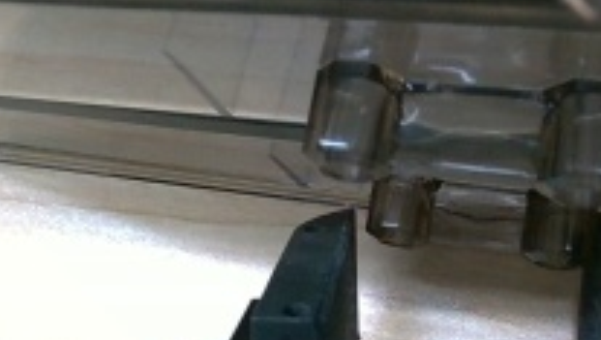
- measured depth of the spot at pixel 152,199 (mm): 140
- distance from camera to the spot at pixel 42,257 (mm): 145
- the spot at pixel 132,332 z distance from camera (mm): 132
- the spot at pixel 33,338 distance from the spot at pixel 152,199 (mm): 37
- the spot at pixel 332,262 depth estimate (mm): 81
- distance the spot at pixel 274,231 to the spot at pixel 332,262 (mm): 48
